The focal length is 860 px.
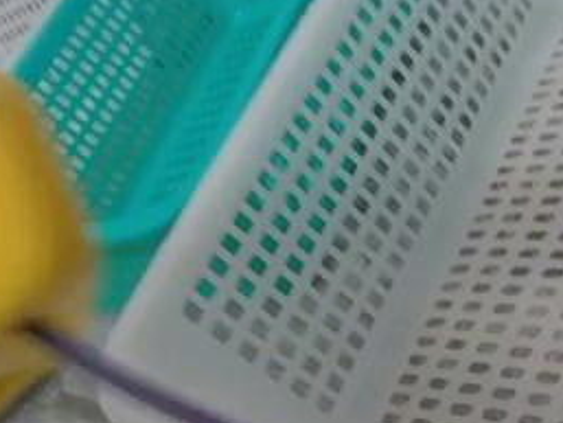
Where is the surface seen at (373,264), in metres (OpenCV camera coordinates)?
(0.040, 0.023, 0.370)

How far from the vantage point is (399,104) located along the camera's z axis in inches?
15.29

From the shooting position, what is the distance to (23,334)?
0.206ft

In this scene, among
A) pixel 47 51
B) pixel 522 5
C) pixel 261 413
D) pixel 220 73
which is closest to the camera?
pixel 261 413

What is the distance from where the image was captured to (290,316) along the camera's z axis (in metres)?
0.345

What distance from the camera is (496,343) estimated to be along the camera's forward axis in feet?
1.096

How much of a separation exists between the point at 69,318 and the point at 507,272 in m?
0.308

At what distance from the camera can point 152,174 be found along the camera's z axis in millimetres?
617

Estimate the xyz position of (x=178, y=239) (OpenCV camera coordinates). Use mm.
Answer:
(-38, 11, 329)

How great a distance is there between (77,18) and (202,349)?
1.212 feet

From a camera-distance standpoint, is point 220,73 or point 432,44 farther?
point 220,73

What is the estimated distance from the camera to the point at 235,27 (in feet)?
2.272

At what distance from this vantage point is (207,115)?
2.057ft

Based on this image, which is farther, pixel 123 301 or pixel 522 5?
pixel 123 301

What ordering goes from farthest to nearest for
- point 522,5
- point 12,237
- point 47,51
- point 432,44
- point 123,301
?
point 47,51, point 123,301, point 522,5, point 432,44, point 12,237

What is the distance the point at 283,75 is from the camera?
0.365 meters

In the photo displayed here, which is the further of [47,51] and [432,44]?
[47,51]

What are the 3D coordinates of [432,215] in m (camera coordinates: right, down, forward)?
(0.069, 0.002, 0.388)

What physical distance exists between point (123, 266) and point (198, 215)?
0.114m

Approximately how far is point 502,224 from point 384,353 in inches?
3.06

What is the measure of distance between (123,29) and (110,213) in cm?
13.6

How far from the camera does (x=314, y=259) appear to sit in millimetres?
356

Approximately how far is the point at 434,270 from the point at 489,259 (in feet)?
0.096
